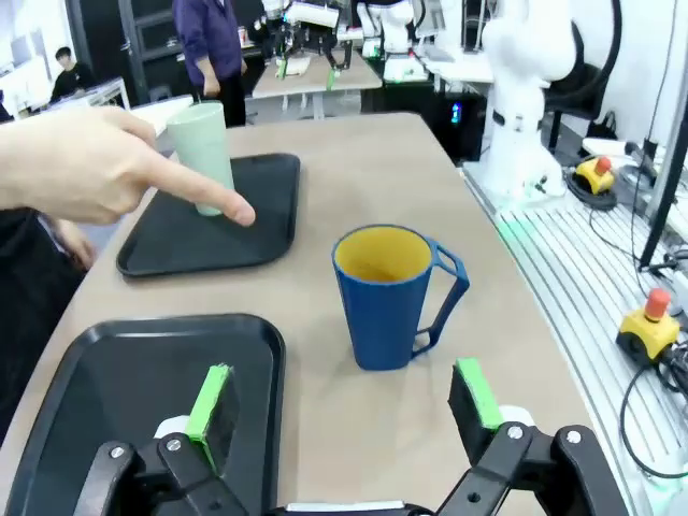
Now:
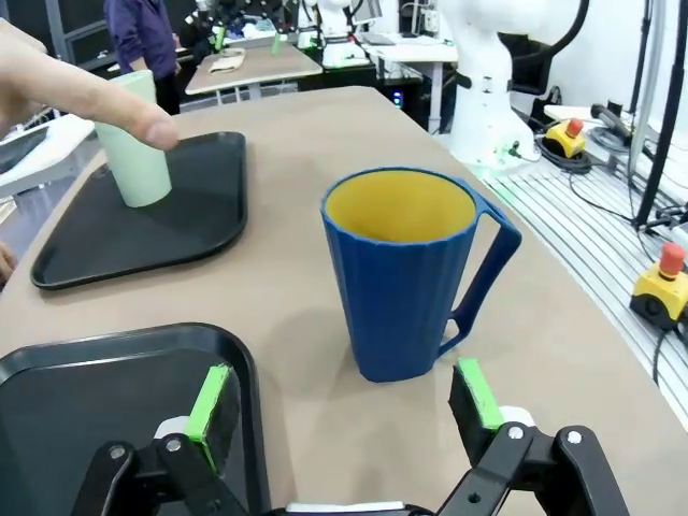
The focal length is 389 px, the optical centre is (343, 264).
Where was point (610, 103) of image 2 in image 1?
[645, 141]
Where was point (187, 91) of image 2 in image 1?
[254, 94]
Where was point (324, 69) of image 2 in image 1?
[383, 83]
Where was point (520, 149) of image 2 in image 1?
[547, 184]
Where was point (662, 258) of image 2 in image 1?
[648, 302]
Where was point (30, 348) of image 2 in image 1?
[116, 320]
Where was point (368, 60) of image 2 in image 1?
[426, 77]
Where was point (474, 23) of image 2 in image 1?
[511, 65]
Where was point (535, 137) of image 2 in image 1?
[566, 171]
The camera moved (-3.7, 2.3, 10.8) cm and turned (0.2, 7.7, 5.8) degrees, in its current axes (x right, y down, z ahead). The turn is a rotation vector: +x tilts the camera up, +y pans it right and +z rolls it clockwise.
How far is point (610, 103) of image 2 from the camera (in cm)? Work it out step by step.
Match in image 1: (645, 141)
Lens distortion: too large to triangulate
Depth by eye ≈ 89.7 cm
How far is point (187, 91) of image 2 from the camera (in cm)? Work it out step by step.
Match in image 1: (254, 94)
Lens distortion: too large to triangulate
Depth by eye ≈ 147.5 cm
